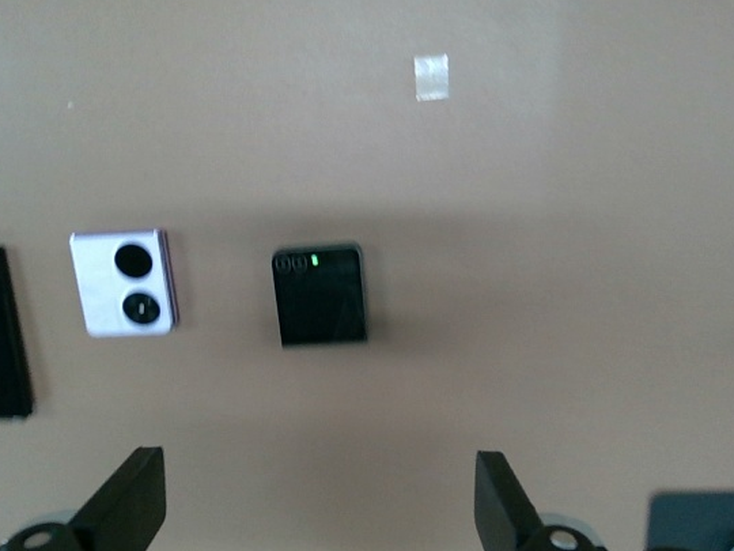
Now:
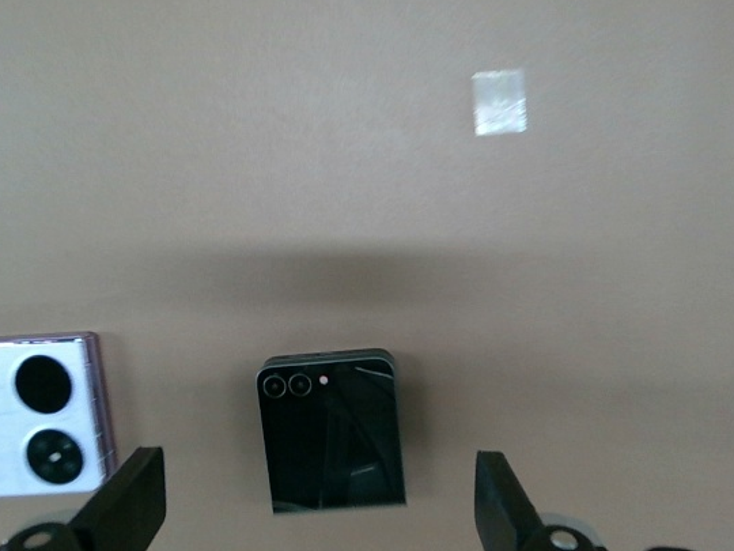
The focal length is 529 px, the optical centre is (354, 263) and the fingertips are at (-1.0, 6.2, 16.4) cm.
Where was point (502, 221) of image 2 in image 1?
[434, 158]
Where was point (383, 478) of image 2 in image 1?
[353, 323]
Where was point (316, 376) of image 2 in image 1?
[310, 258]
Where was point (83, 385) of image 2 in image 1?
[159, 263]
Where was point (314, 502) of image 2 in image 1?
[309, 338]
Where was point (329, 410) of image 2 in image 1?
[319, 280]
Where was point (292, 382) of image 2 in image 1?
[295, 263]
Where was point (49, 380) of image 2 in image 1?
[136, 258]
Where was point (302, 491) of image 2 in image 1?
[301, 333]
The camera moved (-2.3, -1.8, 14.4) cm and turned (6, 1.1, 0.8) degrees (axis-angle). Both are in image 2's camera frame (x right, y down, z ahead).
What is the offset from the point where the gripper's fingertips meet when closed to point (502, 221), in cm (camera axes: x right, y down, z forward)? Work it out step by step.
Match in image 1: (434, 158)
Lens distortion: small
Without the rotation = (434, 158) rotated by (-6, -1.1, -0.8) degrees = (421, 214)
Parallax in x = 421 - 502 = -81 px
Pixels from centre = 421 - 354 = 67 px
Depth = (focal length · move right - pixels from centre · move ahead) / parallax = (529 · (-2.3) - 67 · 14.4) / (-81) = (-1216.7 - 964.8) / (-81) = -2181.5 / (-81) = 26.9 cm
Right of the camera = (x - centre x) · depth / focal length = (502 - 354) · 26.9 / 529 = 7.5 cm
Down from the camera = (y - centre y) · depth / focal length = (221 - 263) · 26.9 / 529 = -2.1 cm
Offset = (right, down, depth) - fingertips = (7.5, -2.1, 26.9) - (-1.0, 6.2, 16.4) = (8.5, -8.3, 10.5) cm
Would the fingertips close on that exact spot? no
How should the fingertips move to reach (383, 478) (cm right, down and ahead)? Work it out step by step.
Match in image 1: (353, 323)
Lens distortion: small
Without the rotation = (353, 323) rotated by (-6, -1.1, -0.8) degrees = (344, 380)
Parallax in y = 380 - 478 = -98 px
Pixels from centre = 380 - 263 = 117 px
Depth = (focal length · move down - pixels from centre · move ahead) / parallax = (529 · (-1.8) - 117 · 14.4) / (-98) = (-952.2 - 1684.8) / (-98) = -2637 / (-98) = 26.9 cm
Right of the camera = (x - centre x) · depth / focal length = (383 - 354) · 26.9 / 529 = 1.5 cm
Down from the camera = (y - centre y) · depth / focal length = (478 - 263) · 26.9 / 529 = 10.9 cm
Offset = (right, down, depth) - fingertips = (1.5, 10.9, 26.9) - (-1.0, 6.2, 16.4) = (2.5, 4.7, 10.5) cm
Would the fingertips close on that exact spot? no
